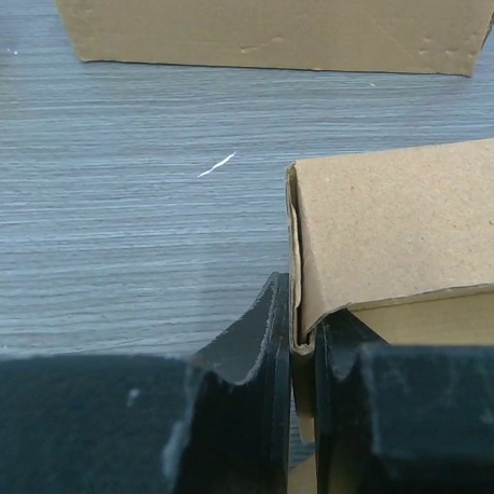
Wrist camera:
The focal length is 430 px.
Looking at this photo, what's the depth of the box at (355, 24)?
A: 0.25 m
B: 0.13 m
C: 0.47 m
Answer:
A: 0.25 m
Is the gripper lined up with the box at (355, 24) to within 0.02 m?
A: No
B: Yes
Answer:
A: No
